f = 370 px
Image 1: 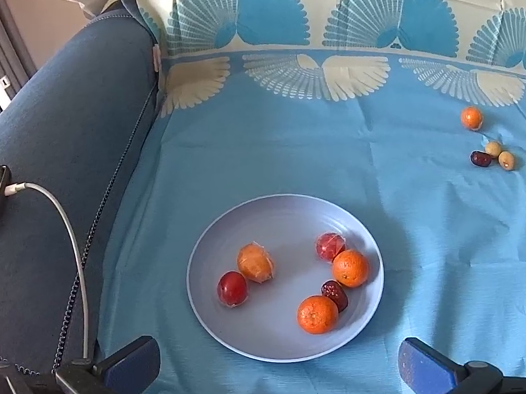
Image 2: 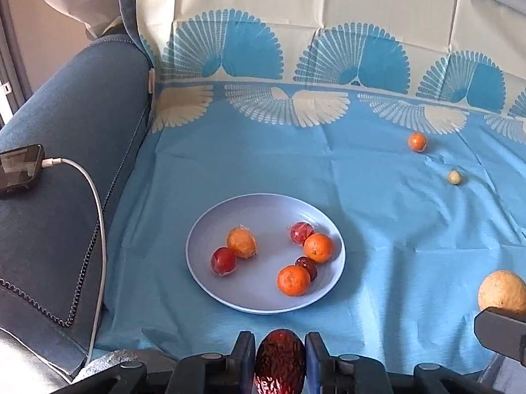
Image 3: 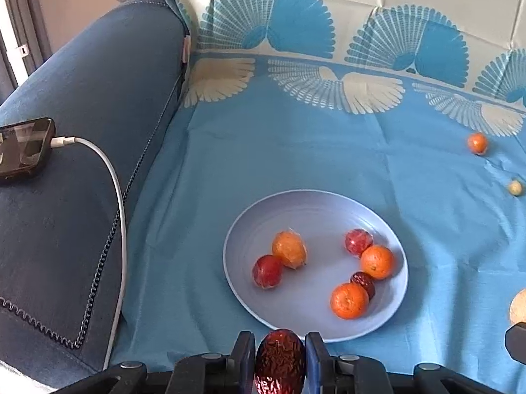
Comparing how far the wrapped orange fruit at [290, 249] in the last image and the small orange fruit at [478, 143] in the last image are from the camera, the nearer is the wrapped orange fruit.
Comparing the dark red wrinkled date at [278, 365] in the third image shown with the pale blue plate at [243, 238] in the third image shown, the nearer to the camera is the dark red wrinkled date.
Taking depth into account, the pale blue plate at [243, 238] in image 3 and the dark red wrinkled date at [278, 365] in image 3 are 0.28 m apart.
